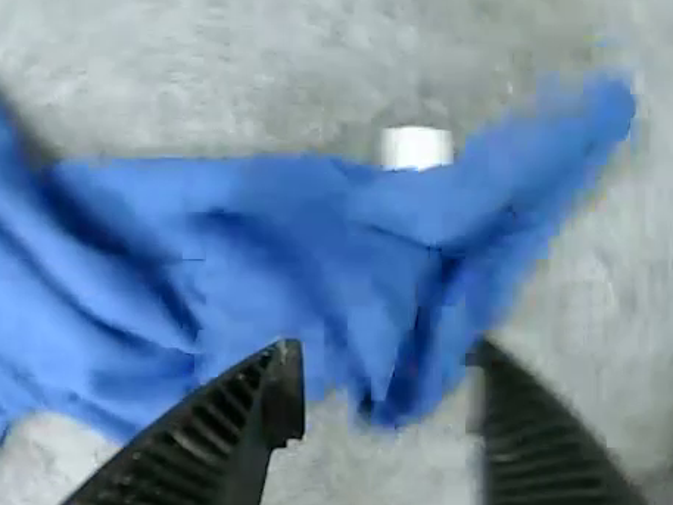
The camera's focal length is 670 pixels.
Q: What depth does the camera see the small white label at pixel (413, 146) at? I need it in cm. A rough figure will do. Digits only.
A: 27
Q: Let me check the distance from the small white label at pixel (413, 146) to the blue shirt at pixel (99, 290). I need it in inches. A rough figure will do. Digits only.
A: 5
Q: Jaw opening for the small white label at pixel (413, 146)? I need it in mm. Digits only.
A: 17
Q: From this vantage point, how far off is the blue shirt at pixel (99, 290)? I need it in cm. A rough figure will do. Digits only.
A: 26
